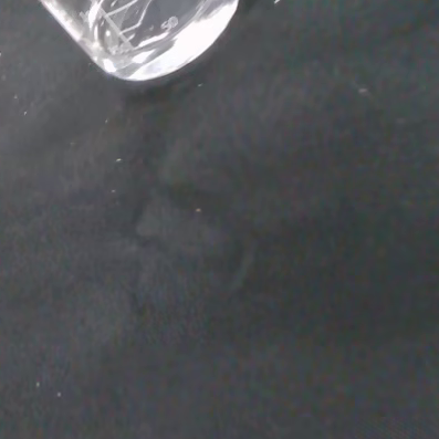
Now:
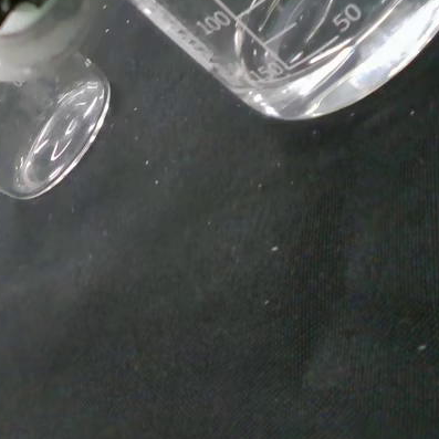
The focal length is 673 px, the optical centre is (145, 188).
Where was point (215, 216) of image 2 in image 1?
[74, 139]
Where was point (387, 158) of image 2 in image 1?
[186, 110]
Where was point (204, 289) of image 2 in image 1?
[69, 185]
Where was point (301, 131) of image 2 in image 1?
[134, 87]
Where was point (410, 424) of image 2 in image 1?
[191, 246]
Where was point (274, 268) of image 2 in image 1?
[117, 171]
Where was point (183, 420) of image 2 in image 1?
[58, 261]
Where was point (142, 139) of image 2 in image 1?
[9, 79]
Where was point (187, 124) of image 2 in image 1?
[48, 72]
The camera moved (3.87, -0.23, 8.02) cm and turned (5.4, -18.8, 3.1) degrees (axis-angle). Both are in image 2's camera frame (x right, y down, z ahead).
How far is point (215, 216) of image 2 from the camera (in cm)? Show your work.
Same point in image 1: (74, 139)
Lens distortion: small
Without the rotation = (74, 139) rotated by (-5.4, 18.8, -3.1) degrees = (297, 201)
Shift in x = 297 - 215 = 82 px
Pixels from centre = 297 - 145 = 152 px
Depth = (focal length * move right - pixels from centre * move ahead) / shift = (673 * 3.87 - 152 * 8.02) / 82 = (2604.51 - 1219.04) / 82 = 1385.47 / 82 = 16.9 cm
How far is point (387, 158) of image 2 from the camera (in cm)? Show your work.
Same point in image 1: (186, 110)
Lens distortion: small
Without the rotation = (186, 110) rotated by (-5.4, 18.8, -3.1) degrees = (417, 162)
Shift in x = 417 - 387 = 30 px
Pixels from centre = 417 - 145 = 272 px
Depth = (focal length * move right - pixels from centre * move ahead) / shift = (673 * 3.87 - 272 * 8.02) / 30 = (2604.51 - 2181.44) / 30 = 423.07 / 30 = 14.1 cm
